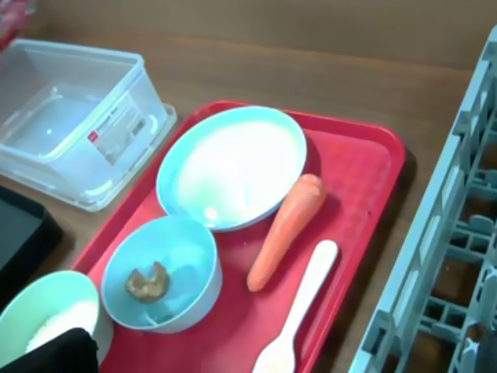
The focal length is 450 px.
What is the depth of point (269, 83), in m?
0.63
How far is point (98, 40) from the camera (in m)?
0.85
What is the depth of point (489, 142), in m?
0.46
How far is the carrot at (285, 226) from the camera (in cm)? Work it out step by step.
Physical size ≈ 12.7 cm
Endpoints: (248, 284), (319, 177)
Size in the image = √((319 − 248)² + (284 − 177)²) = 128 px
Distance from the camera = focal length × physical size ÷ size in the image = 450 × 12.7 ÷ 128 = 44.6 cm
